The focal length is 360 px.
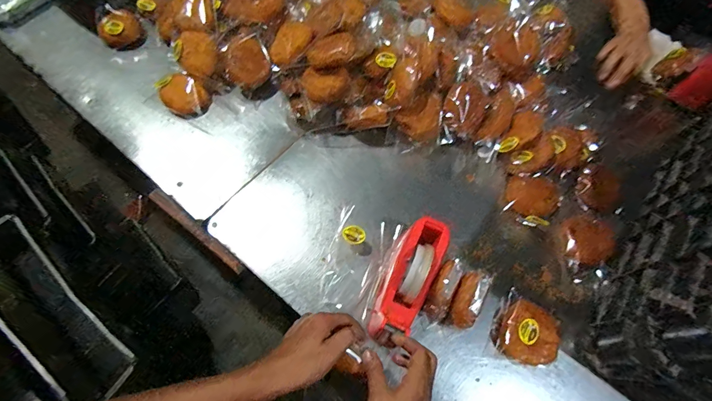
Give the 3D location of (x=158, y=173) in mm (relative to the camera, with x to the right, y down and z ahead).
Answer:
(-389, -52, 706)

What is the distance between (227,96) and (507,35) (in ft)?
1.929

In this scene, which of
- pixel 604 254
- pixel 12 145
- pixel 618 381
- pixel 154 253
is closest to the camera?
pixel 618 381

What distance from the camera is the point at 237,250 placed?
0.658m

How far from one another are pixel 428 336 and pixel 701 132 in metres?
0.660

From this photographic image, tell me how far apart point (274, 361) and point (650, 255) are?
0.617 meters

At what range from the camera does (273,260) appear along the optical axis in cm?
65.1

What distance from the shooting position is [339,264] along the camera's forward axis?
25.33 inches

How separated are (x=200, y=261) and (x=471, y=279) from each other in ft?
3.239

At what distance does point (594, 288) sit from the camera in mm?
653

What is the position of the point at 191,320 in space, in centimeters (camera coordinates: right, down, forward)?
(-56.4, 41.1, 123.0)

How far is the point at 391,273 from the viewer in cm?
59.4

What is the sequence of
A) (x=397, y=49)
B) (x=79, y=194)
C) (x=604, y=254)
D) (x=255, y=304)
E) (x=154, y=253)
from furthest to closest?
1. (x=255, y=304)
2. (x=154, y=253)
3. (x=79, y=194)
4. (x=397, y=49)
5. (x=604, y=254)

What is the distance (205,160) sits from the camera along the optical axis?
72.1 centimetres

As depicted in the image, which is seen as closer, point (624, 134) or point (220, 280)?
point (624, 134)

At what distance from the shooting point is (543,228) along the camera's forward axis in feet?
2.264

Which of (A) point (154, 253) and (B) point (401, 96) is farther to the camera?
(A) point (154, 253)

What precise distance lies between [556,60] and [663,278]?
0.539 meters

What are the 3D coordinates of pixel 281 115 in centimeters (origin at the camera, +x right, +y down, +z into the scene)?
(-15.8, -18.0, 76.2)

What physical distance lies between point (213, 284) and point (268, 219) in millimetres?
713

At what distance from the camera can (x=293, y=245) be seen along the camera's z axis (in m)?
0.663

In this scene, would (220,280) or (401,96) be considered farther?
(220,280)

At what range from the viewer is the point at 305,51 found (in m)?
0.704
